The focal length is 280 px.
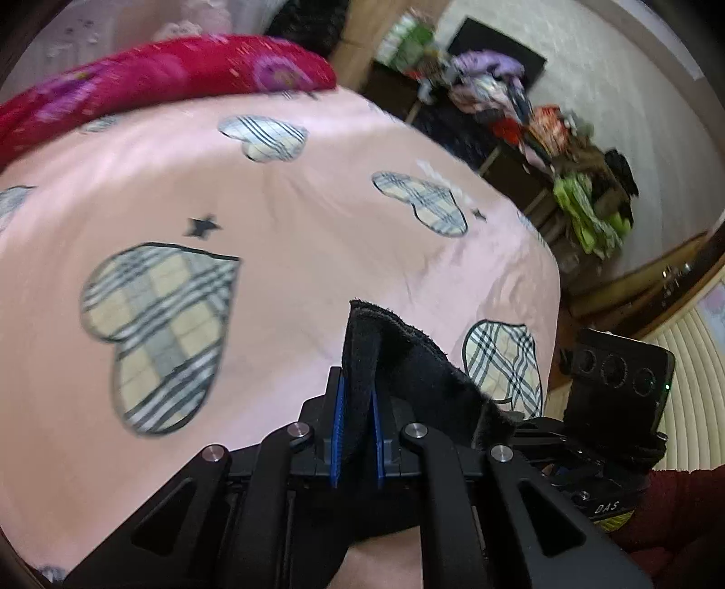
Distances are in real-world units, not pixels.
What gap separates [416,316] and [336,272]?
0.382 ft

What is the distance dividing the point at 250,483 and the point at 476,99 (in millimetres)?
1951

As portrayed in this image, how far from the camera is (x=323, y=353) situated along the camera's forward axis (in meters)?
0.28

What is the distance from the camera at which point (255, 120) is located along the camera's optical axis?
0.51m

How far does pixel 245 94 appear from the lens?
1.935 ft

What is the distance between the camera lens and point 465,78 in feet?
4.05

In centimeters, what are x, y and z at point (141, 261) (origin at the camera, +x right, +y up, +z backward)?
(-24.6, 5.0, -25.2)

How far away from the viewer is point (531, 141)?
1.32m

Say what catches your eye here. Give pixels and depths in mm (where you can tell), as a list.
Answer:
- pink bedspread [317, 235]: 376 mm
- black pants [398, 362]
- red floral blanket [158, 77]

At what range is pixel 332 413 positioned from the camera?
8.5cm

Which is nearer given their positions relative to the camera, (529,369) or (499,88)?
(529,369)

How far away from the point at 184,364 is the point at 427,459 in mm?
238

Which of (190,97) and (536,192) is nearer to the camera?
(190,97)

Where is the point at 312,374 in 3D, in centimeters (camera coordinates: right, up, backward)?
(-4.1, -6.9, -26.6)

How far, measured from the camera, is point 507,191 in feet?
5.30

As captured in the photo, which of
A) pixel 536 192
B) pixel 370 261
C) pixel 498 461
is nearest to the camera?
pixel 498 461

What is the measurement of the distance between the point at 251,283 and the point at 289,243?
8.2 centimetres

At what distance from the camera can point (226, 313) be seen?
267 mm
